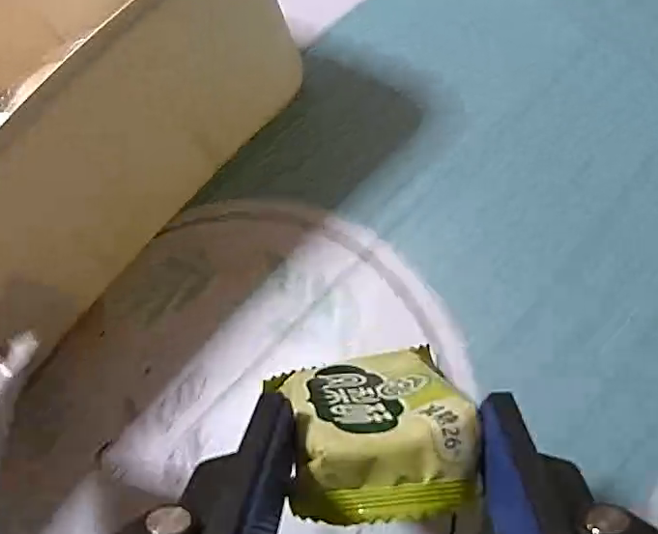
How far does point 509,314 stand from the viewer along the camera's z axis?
6.68 inches

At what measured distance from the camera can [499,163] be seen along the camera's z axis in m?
0.198

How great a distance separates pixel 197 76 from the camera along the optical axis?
8.52 inches

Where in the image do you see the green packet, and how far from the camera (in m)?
[383, 431], 0.115 m

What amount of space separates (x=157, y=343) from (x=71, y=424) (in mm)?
50

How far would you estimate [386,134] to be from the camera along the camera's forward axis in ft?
0.736

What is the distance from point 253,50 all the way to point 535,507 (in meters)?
0.201

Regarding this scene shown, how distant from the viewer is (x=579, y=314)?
0.161 metres

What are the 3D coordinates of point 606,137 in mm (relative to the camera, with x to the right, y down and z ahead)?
(96, -45, 186)

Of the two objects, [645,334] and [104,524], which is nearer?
[645,334]

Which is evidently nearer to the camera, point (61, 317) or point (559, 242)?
point (559, 242)

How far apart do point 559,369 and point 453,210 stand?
66 mm

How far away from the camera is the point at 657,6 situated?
0.207m

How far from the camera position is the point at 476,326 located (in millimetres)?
172

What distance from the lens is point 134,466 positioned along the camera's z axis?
0.192 meters

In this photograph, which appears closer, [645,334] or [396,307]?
[645,334]

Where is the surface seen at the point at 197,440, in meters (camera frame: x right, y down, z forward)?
(-0.044, 0.057, 0.187)
